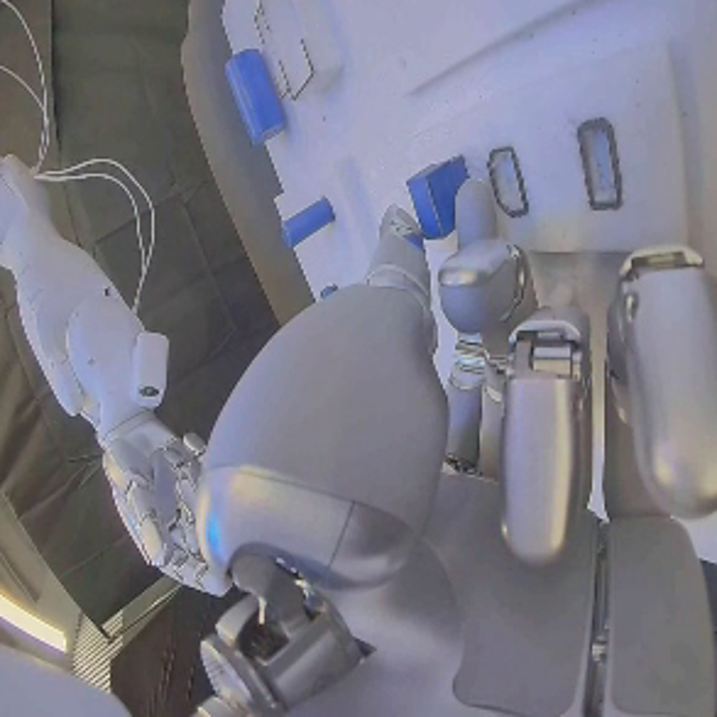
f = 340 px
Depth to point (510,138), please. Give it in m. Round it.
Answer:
Looks like 0.10 m.
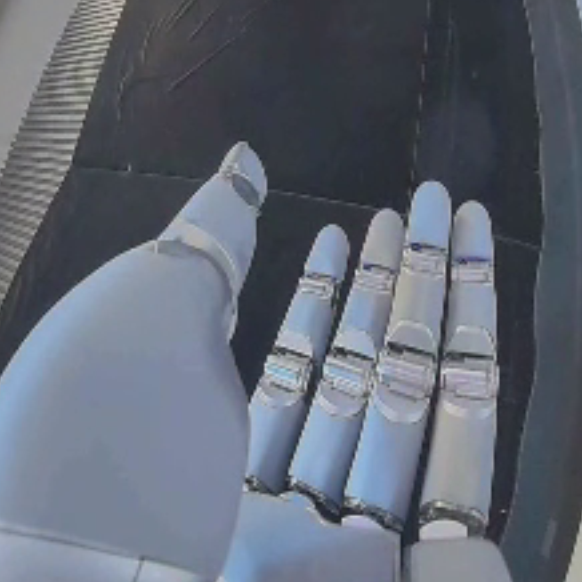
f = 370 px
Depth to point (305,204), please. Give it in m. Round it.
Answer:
Looks like 0.77 m.
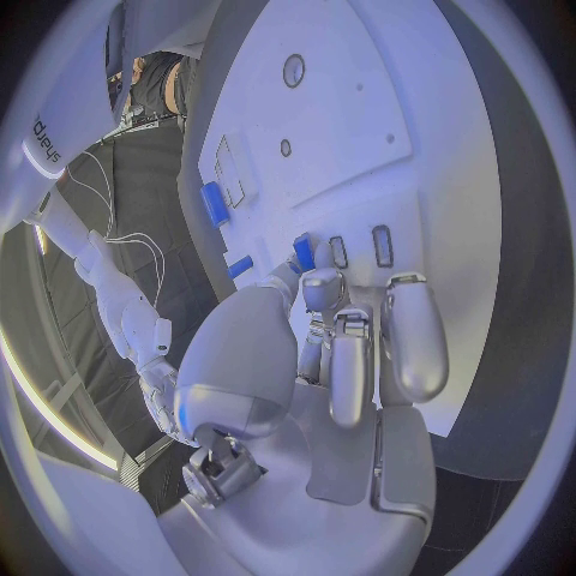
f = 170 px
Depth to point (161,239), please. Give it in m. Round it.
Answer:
Looks like 0.82 m.
